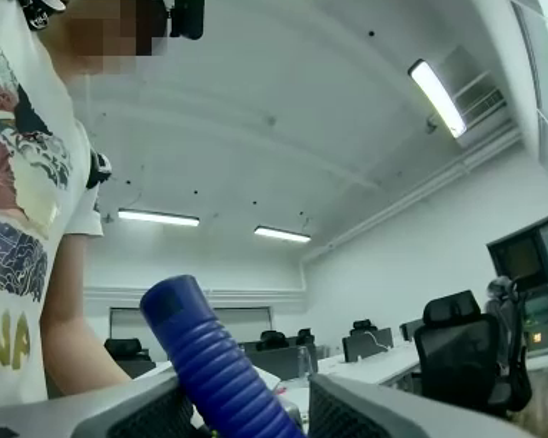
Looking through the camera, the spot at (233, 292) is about 431 cm away.
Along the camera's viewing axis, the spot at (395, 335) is 323 cm out.
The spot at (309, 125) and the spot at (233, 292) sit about 341 cm from each other.
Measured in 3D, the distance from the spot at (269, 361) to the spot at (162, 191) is 319 cm.
